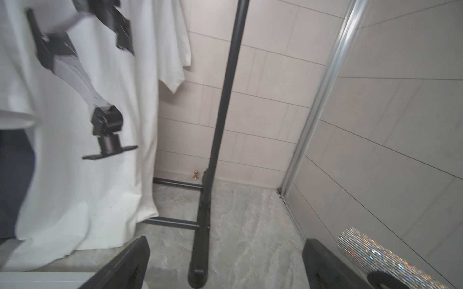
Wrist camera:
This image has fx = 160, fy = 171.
gripper advance to level with the white cloth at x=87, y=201 (centimetres) = 22.5
the white cloth horizontal side vs hand = left
